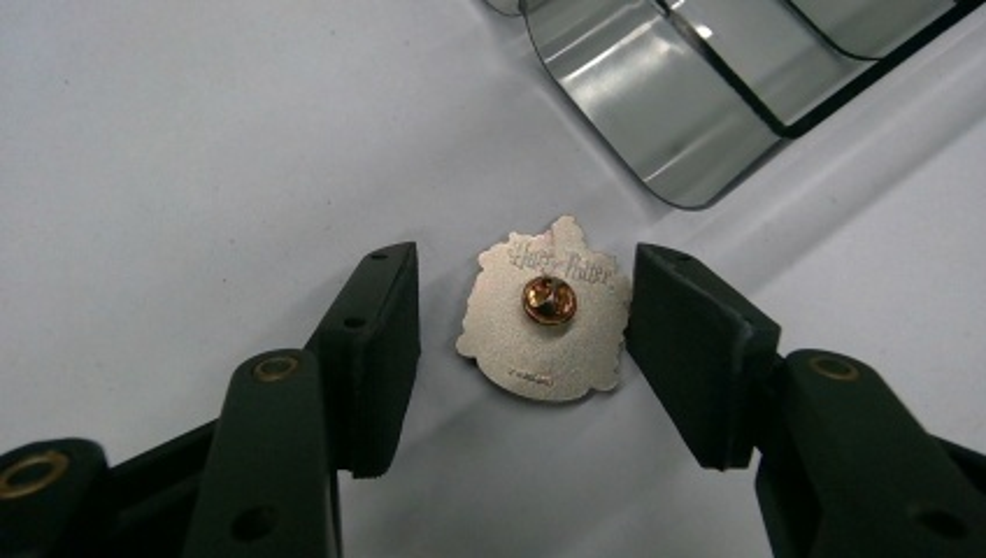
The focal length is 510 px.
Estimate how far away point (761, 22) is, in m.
0.124
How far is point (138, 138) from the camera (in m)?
0.122
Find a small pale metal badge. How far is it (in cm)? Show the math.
Pixel: (549, 298)
Opposite edges: (532, 396), (559, 219)
Apparent size = √((559 - 532)² + (396 - 219)²) = 179 px
Actual size ≈ 3.9 cm
Depth = focal length · actual size / apparent size = 510 · 3.9 / 179 = 11.1 cm
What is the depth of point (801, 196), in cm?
11.6
